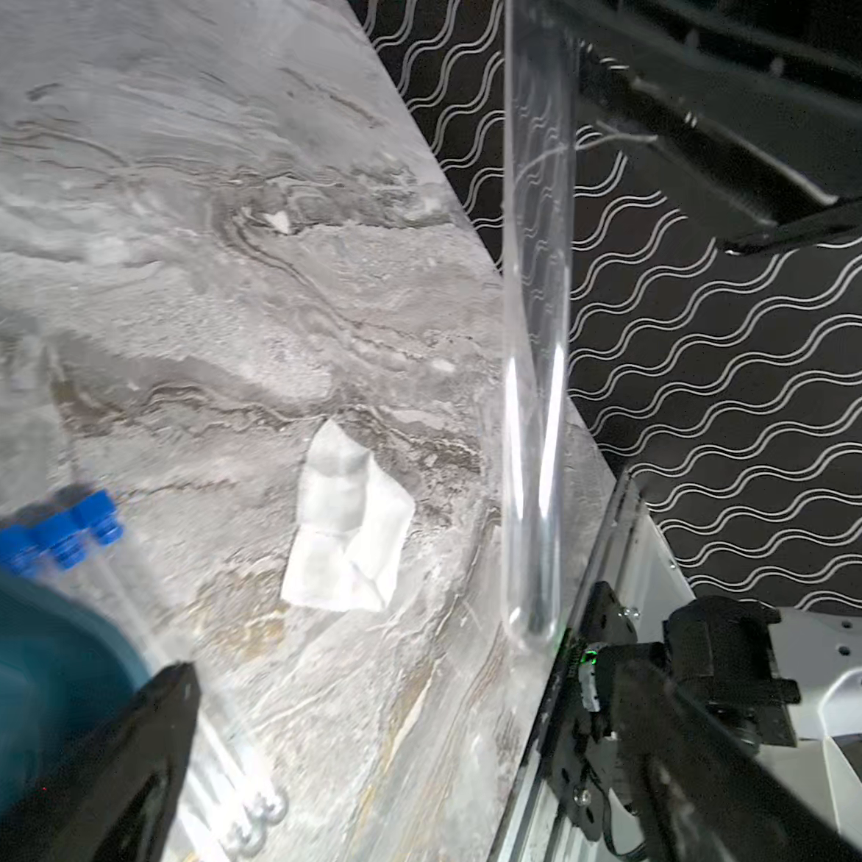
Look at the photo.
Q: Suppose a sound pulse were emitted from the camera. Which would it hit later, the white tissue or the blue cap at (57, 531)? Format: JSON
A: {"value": "the white tissue"}
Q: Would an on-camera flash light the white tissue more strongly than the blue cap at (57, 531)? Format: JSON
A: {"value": "no"}
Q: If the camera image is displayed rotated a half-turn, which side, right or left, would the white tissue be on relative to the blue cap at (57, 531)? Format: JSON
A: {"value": "left"}
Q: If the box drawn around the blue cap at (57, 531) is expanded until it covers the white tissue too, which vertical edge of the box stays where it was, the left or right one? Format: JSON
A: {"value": "left"}
